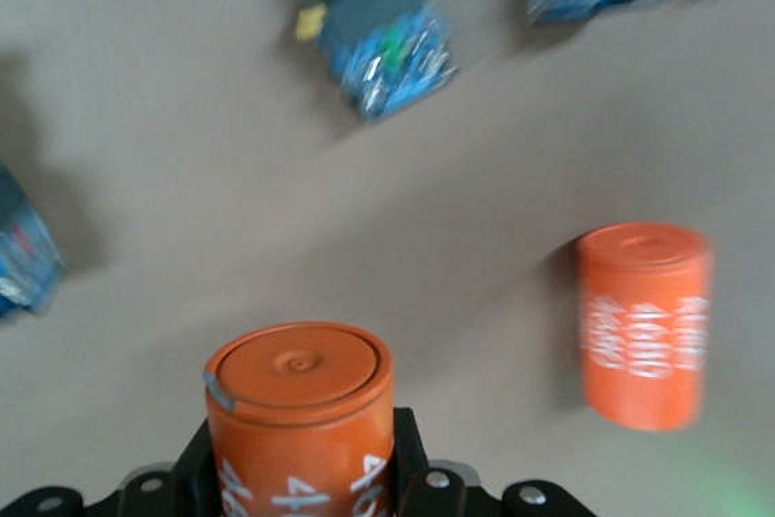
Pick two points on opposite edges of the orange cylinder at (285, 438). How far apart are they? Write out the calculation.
Physical size ≈ 4.1 cm
Edges: (212, 438), (392, 438)
Size in the image = 392 − 212 = 180 px
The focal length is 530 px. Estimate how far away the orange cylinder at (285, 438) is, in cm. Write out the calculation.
Depth = focal length × physical size / size in the image = 530 × 4.1 / 180 = 12.1 cm
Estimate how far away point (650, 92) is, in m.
0.222
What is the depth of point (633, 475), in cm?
29.4
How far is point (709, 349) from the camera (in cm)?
27.6
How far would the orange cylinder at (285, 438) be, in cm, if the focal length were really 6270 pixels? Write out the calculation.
Depth = focal length × physical size / size in the image = 6270 × 4.1 / 180 = 142.8 cm
